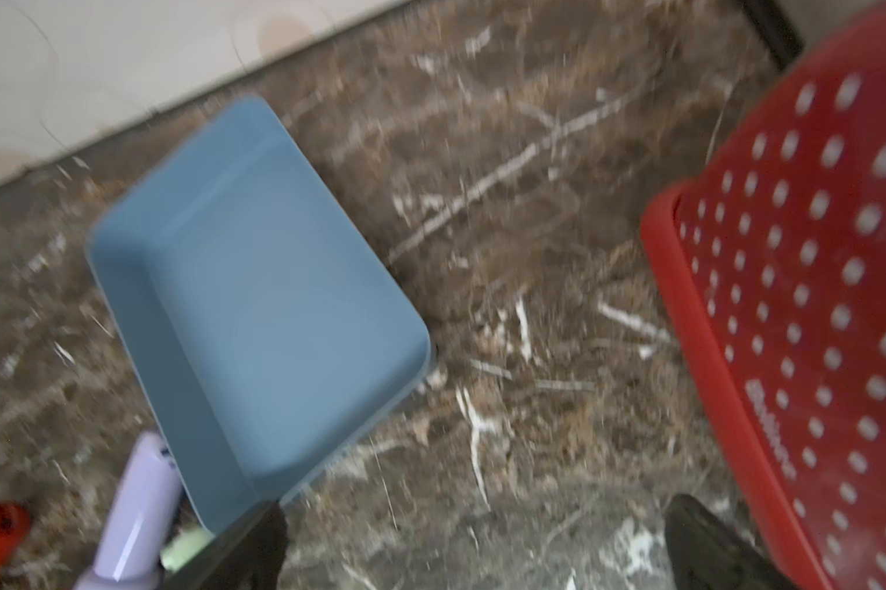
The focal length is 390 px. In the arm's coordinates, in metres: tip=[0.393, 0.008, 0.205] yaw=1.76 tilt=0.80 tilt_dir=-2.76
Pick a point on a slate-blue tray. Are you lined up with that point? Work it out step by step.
Slate-blue tray: at (272, 330)
Going straight down, the gripper lands at: (527, 467)
Offset right in the picture: about -0.197 m
Offset up in the picture: about 0.092 m
Picture right, in the arm's axes = (cos(yaw), sin(yaw)) = (cos(1.76), sin(1.76)) = (-0.188, 0.982)
Picture up, in the arm's axes = (-sin(yaw), cos(yaw)) = (-0.982, -0.188)
Move = offset right * picture right + offset up * picture up = -0.197 * (-0.188, 0.982) + 0.092 * (-0.982, -0.188) = (-0.053, -0.211) m
New position = tip + move = (0.393, 0.008) + (-0.053, -0.211) = (0.340, -0.203) m
Length of the move = sqrt((-0.053)^2 + (-0.211)^2) = 0.218 m
Lined up (within 0.02 m)? 0.218 >= 0.02, so no
